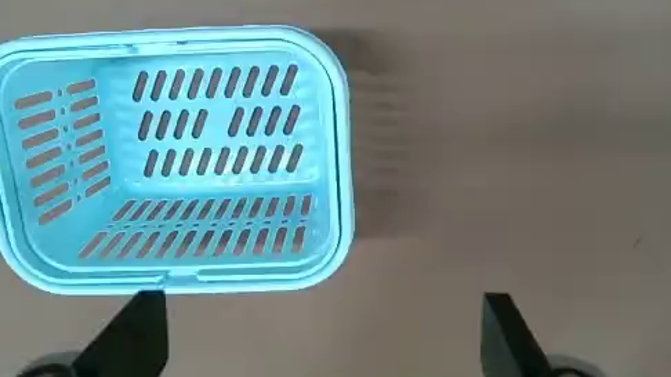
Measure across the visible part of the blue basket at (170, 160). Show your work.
Real size ≈ 23.5 cm
Opposite edges: (155, 30), (166, 290)
Size in pixels = √((166 - 155)² + (290 - 30)²) = 260 px
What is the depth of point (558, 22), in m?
0.60
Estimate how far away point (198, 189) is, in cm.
65.0
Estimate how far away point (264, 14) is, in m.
0.60
